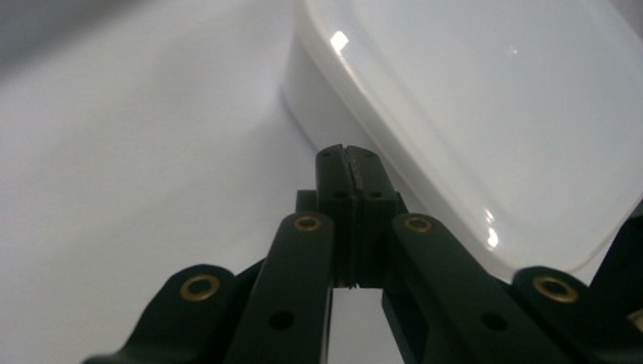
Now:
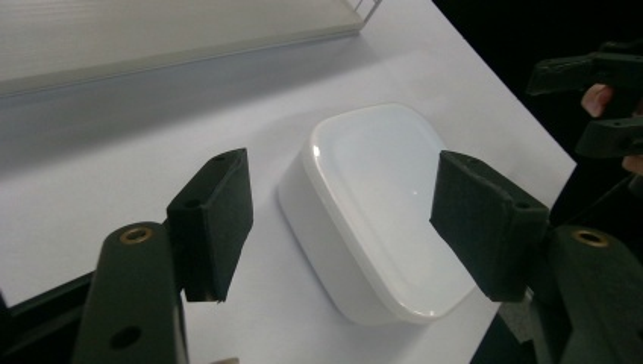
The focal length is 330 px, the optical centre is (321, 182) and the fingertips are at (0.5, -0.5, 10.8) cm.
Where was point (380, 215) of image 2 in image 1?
[449, 102]
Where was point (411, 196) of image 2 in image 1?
[506, 57]
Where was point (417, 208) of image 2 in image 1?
[520, 74]
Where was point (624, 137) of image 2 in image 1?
out of view
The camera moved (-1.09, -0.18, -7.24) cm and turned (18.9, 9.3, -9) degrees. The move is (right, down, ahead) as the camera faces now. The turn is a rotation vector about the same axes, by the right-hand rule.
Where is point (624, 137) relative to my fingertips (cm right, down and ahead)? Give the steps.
Match in image 1: out of view, so can't triangulate
Depth ~ 19.1 cm
Right of the camera ~ 17.7 cm
Down from the camera ~ -2.6 cm
From the fingertips = (right, down, depth) - fingertips = (17.7, -2.6, 19.1) - (0.5, -0.5, 10.8) = (17.2, -2.1, 8.3) cm
Between the fingers? no
